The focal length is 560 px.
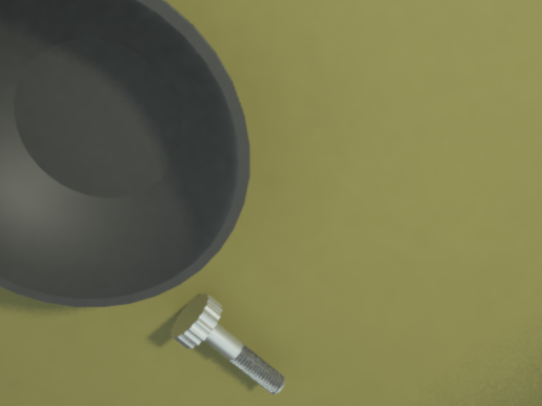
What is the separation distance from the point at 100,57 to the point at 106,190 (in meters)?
0.04

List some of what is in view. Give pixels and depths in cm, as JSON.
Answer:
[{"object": "bolt", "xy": [206, 328], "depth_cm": 18.9}, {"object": "bowl", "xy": [86, 135], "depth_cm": 17.4}]

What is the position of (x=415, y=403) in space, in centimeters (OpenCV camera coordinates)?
(5.9, 8.2, 22.7)

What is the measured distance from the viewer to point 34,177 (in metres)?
0.18

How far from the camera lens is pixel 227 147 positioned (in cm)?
16.0

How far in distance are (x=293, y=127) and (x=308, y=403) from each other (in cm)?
11.7

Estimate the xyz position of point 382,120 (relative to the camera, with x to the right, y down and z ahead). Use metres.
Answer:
(0.035, -0.026, 0.176)

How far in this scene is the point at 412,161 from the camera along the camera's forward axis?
18.2 cm

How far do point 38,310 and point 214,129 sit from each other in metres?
0.10

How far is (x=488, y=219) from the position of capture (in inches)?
7.51

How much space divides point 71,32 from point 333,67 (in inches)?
3.00

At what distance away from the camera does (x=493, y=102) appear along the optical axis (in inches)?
6.81

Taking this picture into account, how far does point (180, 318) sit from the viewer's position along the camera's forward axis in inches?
7.91

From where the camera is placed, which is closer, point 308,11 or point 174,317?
point 308,11

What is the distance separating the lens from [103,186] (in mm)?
182

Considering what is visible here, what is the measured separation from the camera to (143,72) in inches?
6.53
